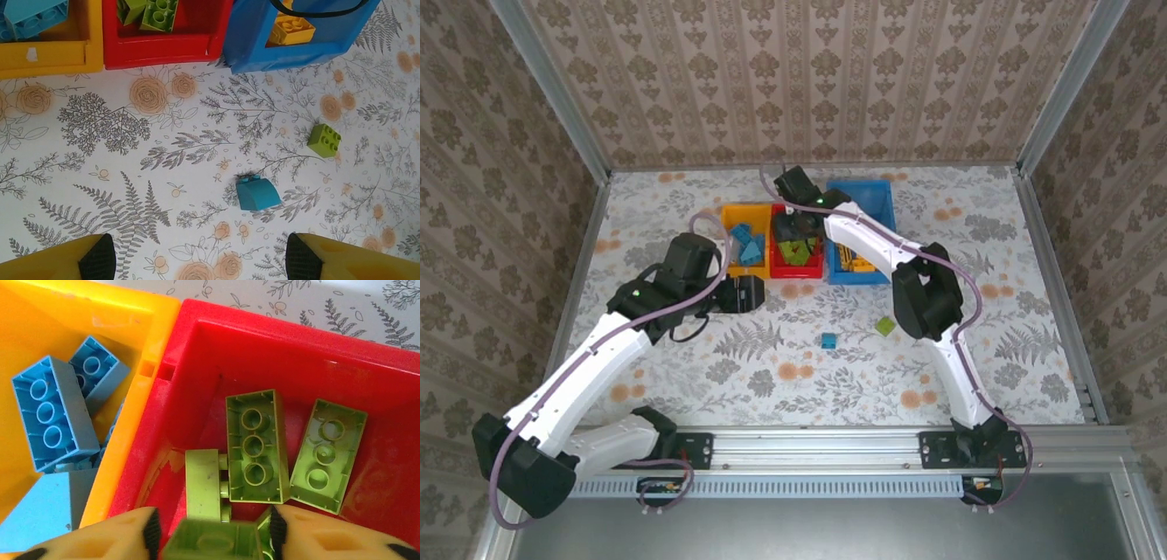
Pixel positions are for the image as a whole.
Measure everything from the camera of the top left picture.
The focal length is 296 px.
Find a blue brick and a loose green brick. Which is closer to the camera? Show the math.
Blue brick: at (257, 193), depth ≈ 30.6 cm
Loose green brick: at (325, 140), depth ≈ 36.9 cm
Comparison: 30.6 < 36.9
Closer: blue brick
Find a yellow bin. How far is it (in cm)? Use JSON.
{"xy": [18, 60], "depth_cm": 22.7}
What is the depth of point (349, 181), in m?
0.402
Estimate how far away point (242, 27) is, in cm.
29.5
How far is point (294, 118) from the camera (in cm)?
38.1
